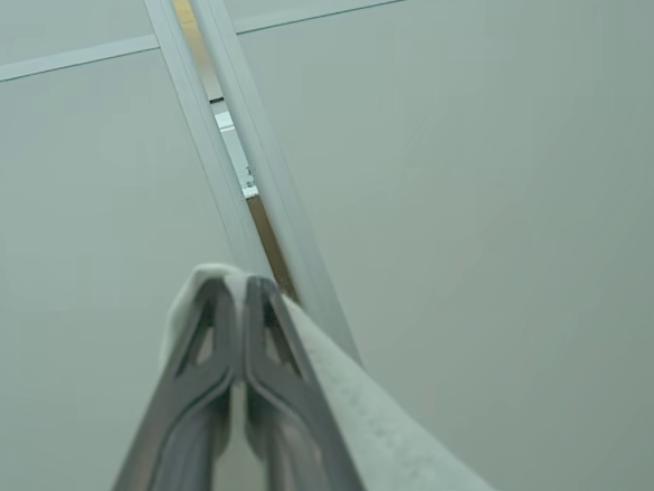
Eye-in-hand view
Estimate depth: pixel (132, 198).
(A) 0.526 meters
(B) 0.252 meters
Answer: (A) 0.526 meters
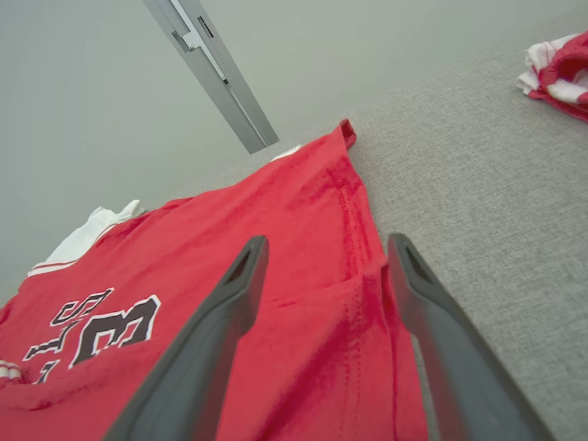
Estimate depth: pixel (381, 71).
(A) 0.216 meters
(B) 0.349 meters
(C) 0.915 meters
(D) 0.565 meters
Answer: (D) 0.565 meters
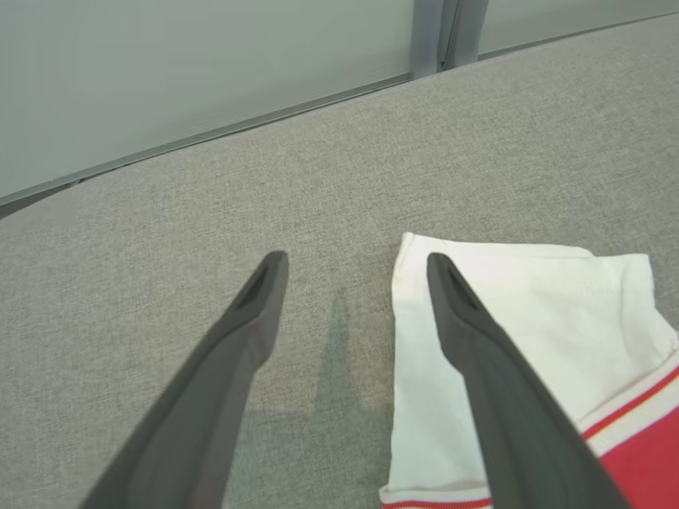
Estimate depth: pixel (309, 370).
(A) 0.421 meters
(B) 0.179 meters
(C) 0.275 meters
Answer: (B) 0.179 meters
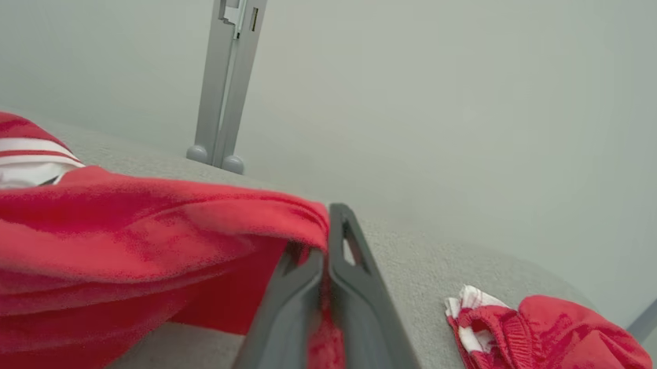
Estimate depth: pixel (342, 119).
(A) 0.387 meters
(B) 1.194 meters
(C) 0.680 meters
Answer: (C) 0.680 meters
